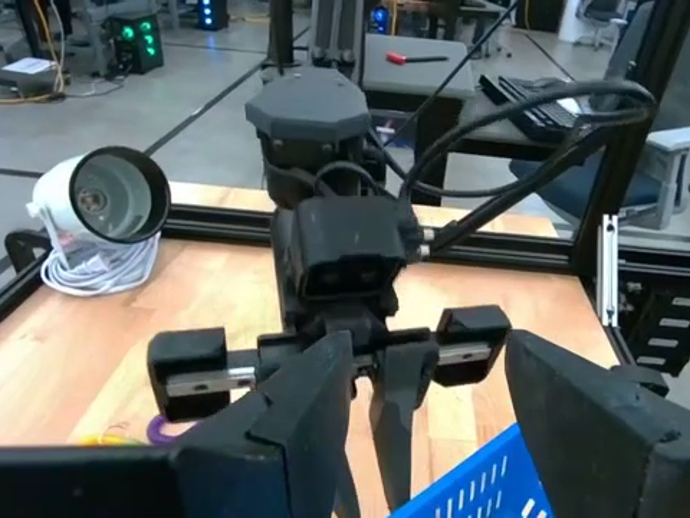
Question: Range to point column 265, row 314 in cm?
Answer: The depth is 58.0 centimeters.

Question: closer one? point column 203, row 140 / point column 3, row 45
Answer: I'd say point column 203, row 140.

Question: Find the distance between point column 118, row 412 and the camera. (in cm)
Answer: The depth is 46.1 centimeters.

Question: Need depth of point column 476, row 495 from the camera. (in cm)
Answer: Looks like 19.9 centimeters.

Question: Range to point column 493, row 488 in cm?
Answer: Somewhere near 20.3 centimeters.

